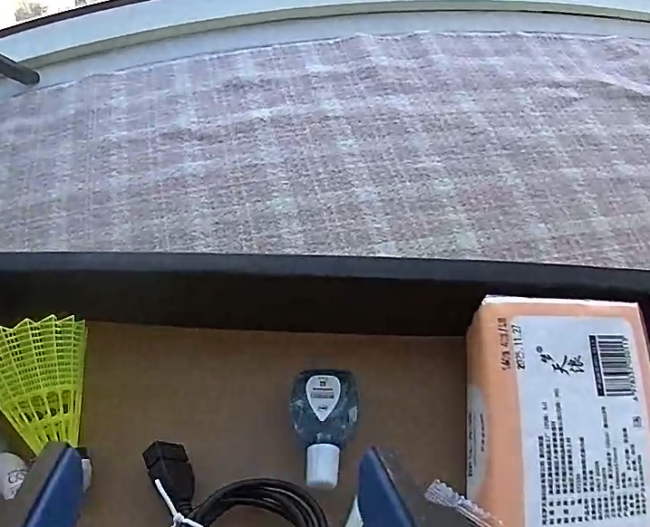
Query: How far into the scene is the spot at 266,306, counting from the camera?
Result: 25.5 cm
Query: Report the depth value at the spot at 101,123.
Result: 35.8 cm
Query: Distance of the spot at 215,192 from camera < 25 cm? Write 1 for yes and 0 for no.
Result: 0
